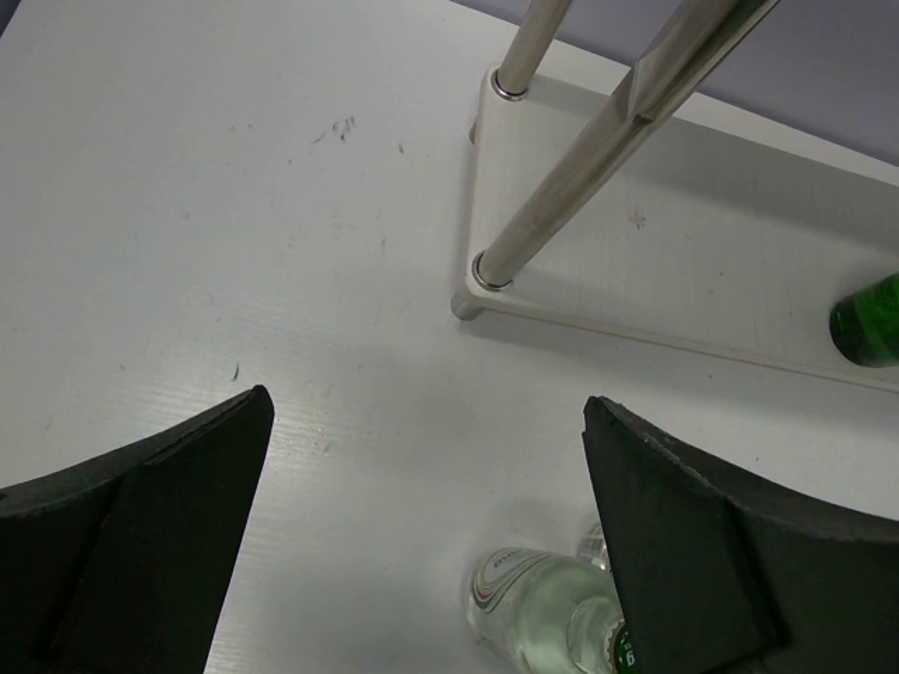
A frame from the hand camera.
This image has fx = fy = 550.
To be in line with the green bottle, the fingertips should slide 0.319m right.
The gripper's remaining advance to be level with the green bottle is 0.192m.
